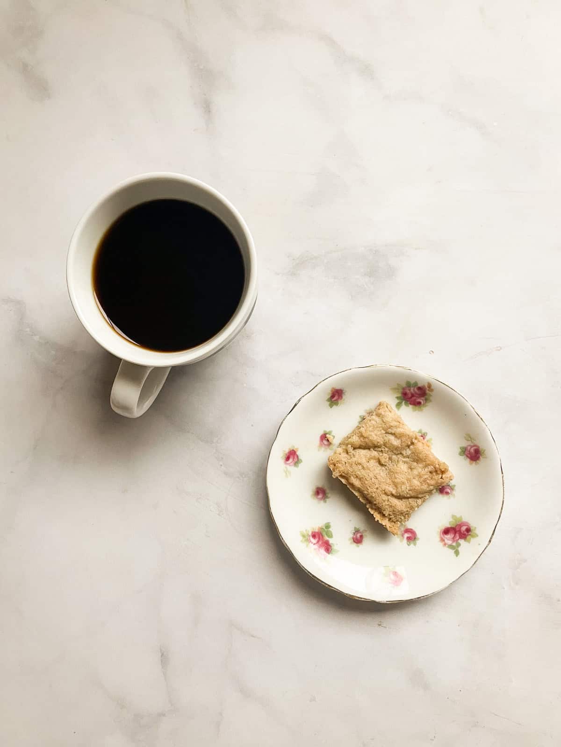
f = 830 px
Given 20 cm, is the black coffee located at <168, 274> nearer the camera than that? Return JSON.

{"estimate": false}

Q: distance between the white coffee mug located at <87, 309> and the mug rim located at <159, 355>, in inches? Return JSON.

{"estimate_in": 1.7}

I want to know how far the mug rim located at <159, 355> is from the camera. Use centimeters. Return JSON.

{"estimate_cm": 41.9}

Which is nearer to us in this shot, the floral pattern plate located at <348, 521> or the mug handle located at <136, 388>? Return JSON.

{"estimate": "mug handle"}

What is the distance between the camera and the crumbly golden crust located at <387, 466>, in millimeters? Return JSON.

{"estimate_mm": 461}

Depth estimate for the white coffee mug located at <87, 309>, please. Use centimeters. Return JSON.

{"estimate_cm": 41.4}

